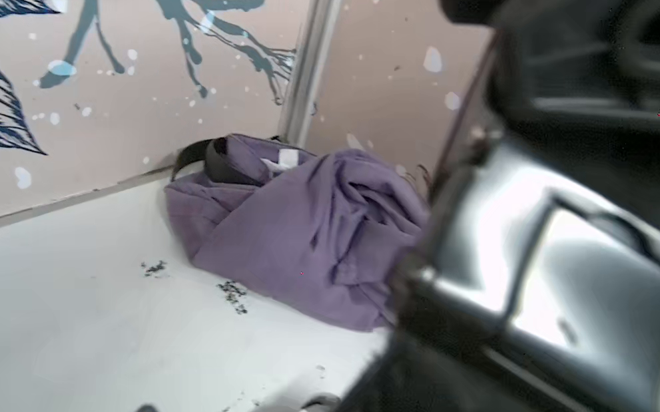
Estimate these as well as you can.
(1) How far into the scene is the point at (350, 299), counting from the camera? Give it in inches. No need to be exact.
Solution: That's 20 inches.
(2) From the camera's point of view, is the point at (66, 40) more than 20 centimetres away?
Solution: yes
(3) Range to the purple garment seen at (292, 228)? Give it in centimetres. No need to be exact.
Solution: Estimated at 50 centimetres.
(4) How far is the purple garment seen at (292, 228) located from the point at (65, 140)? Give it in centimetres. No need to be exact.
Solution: Approximately 31 centimetres.
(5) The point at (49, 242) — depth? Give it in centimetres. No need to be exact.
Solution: I'd estimate 49 centimetres.
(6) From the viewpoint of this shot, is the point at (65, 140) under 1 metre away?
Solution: yes
